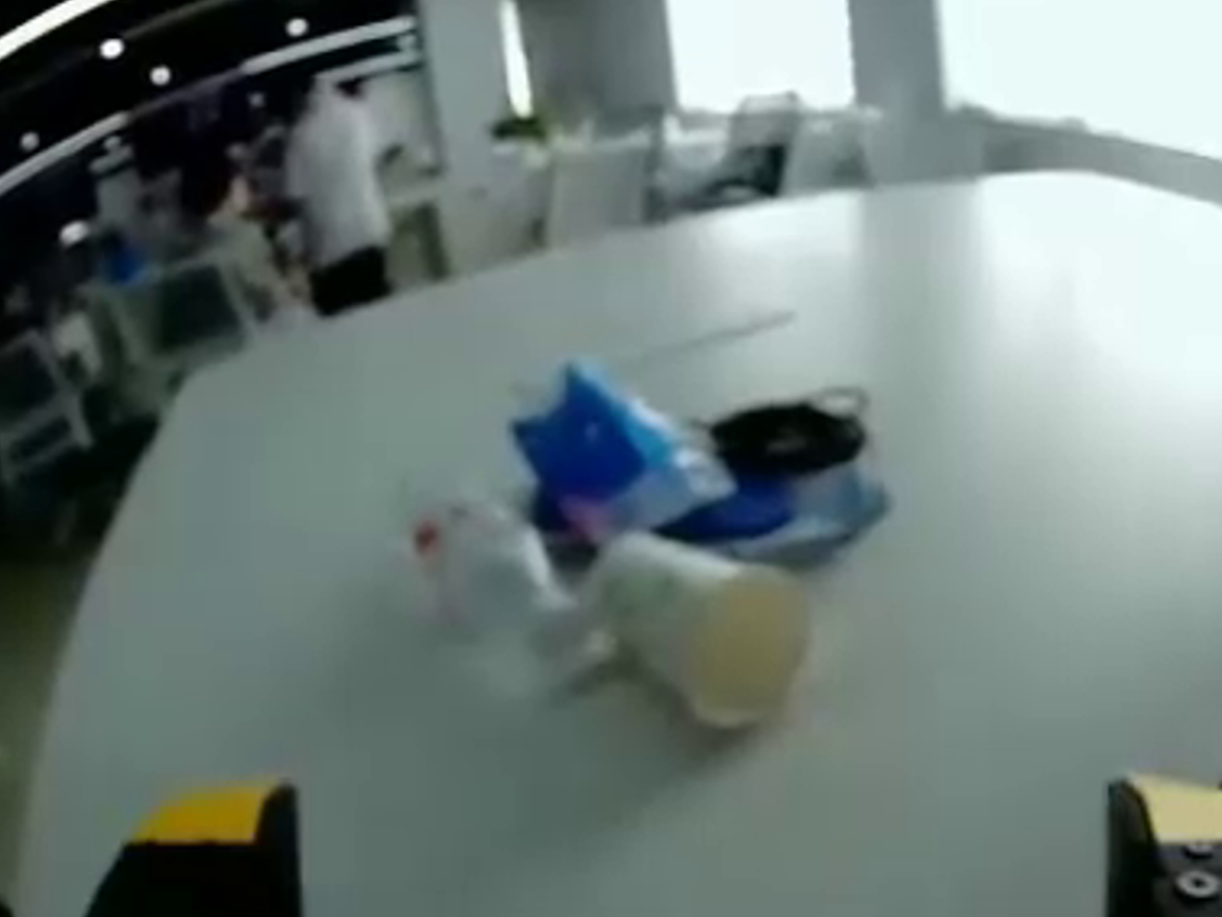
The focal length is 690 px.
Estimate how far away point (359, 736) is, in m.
0.291
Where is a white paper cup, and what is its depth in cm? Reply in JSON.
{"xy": [713, 625], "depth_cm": 25.0}
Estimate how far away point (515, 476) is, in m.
0.483
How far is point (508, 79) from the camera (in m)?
4.573
